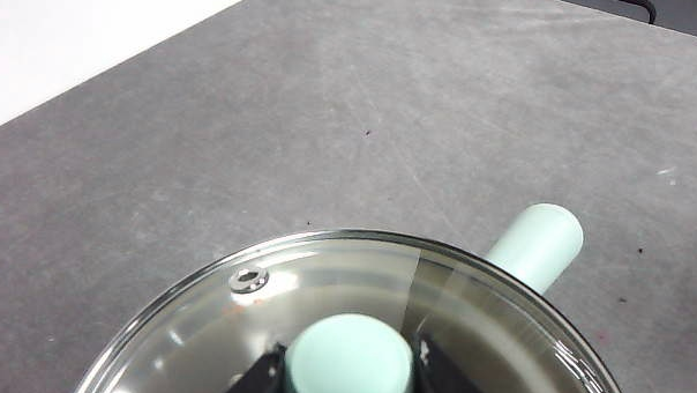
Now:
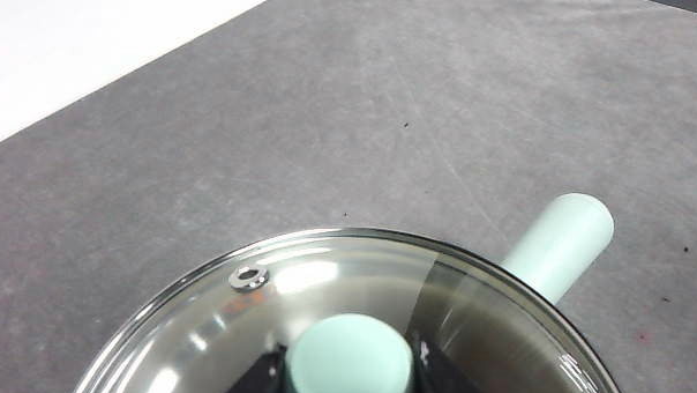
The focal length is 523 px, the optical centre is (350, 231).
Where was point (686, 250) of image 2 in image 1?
[640, 251]
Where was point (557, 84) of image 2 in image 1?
[514, 92]
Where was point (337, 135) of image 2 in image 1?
[299, 144]
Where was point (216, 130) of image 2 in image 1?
[175, 139]
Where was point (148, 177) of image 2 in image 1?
[103, 189]
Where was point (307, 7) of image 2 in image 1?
[267, 16]
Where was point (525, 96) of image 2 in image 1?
[484, 104]
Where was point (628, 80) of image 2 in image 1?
[581, 87]
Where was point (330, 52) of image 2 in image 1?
[291, 61]
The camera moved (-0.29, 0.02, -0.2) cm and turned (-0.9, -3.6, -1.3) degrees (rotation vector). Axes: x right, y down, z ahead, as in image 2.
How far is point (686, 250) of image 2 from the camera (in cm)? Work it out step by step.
Same point in image 1: (640, 251)
Lens distortion: small
With the camera's turn undone = (640, 251) rotated by (0.9, 3.6, 1.3) degrees = (684, 251)
Disparity in x = 684 - 686 = -2 px, too small to triangulate
Estimated depth ≈ 37.1 cm
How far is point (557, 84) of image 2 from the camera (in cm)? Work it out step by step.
Same point in image 1: (514, 92)
Lens distortion: small
With the camera's turn undone = (514, 92) rotated by (0.9, 3.6, 1.3) degrees = (555, 84)
Disparity in x = 555 - 557 = -2 px, too small to triangulate
Estimated depth ≈ 50.8 cm
